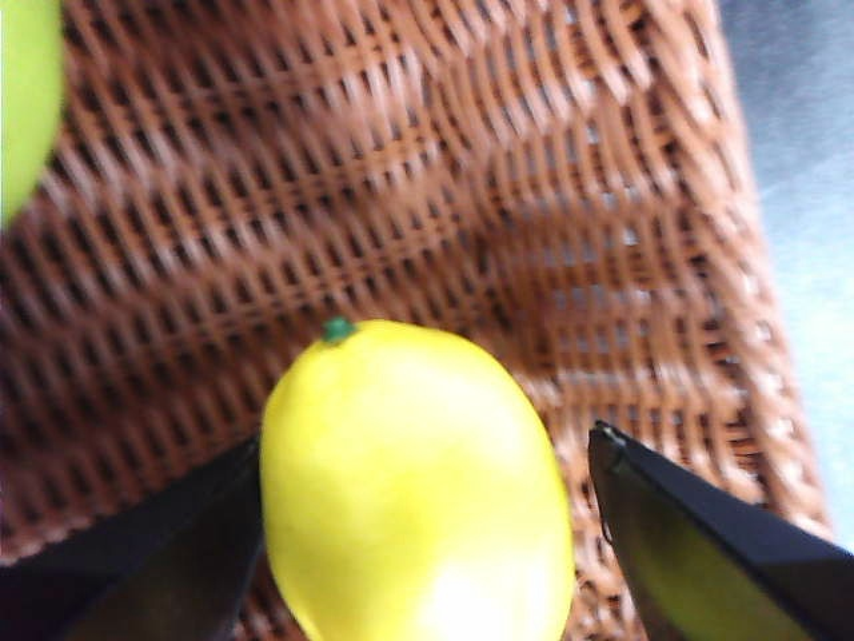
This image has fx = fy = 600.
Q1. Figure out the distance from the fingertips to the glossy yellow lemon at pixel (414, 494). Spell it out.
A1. three centimetres

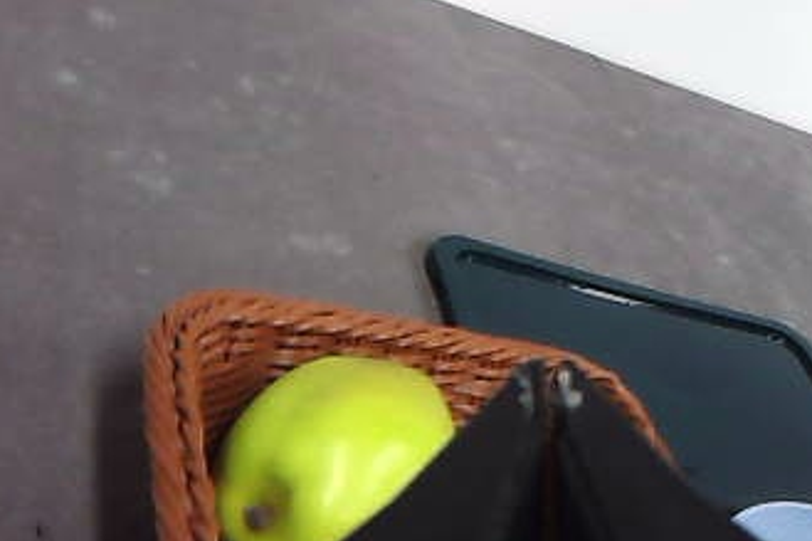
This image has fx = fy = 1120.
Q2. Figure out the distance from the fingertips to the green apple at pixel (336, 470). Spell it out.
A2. twenty centimetres

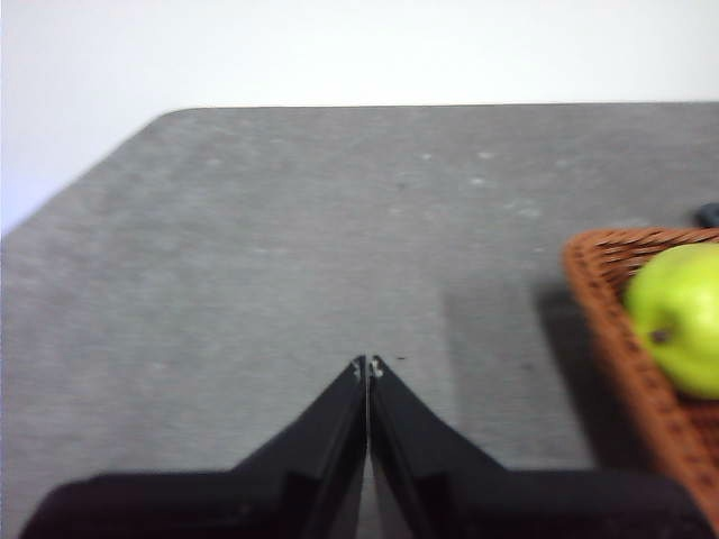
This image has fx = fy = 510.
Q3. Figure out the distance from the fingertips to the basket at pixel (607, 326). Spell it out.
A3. fourteen centimetres

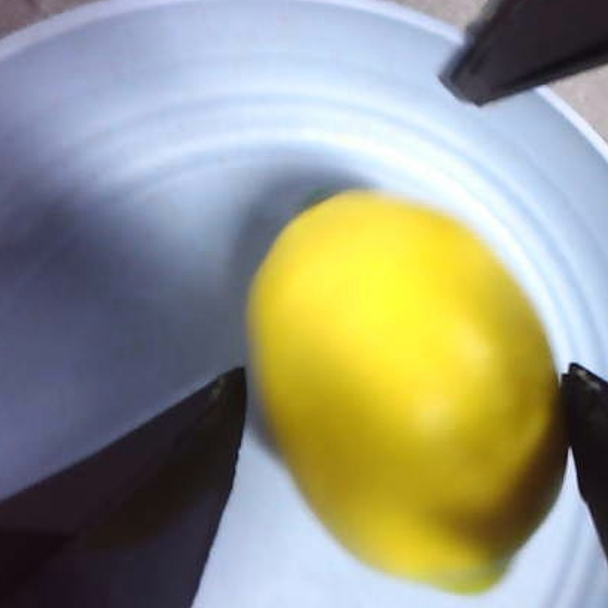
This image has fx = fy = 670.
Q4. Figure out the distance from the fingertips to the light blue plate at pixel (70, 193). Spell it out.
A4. twelve centimetres

